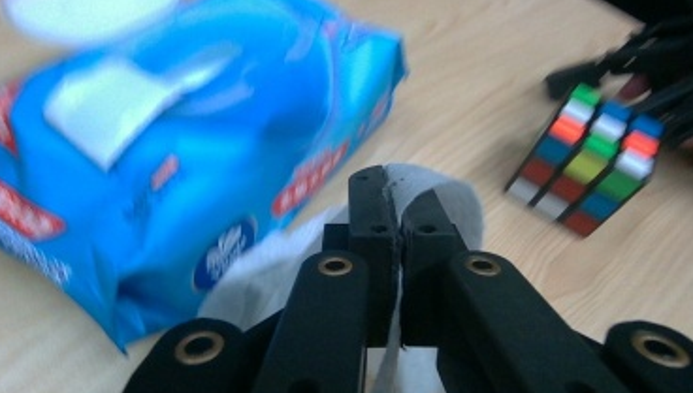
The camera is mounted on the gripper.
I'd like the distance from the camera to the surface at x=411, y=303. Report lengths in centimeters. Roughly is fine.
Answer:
approx. 8 centimeters
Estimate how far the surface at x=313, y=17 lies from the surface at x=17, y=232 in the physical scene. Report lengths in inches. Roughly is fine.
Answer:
approx. 6 inches
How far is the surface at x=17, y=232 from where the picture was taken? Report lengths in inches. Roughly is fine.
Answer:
approx. 6 inches
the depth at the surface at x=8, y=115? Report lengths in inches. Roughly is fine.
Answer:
approx. 6 inches
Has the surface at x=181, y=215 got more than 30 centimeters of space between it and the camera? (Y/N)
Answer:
N
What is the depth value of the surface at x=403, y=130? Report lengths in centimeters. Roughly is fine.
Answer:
approx. 28 centimeters
